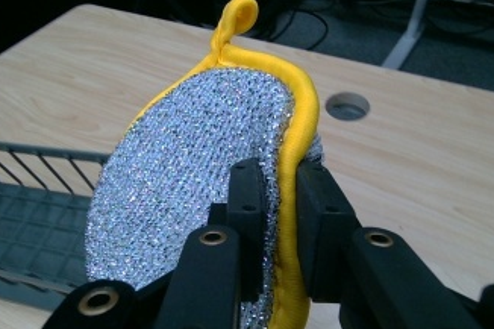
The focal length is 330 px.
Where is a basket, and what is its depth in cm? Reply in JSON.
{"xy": [12, 190], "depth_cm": 33.2}
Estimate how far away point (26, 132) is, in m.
0.410
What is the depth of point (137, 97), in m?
0.428
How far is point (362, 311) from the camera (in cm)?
6.7
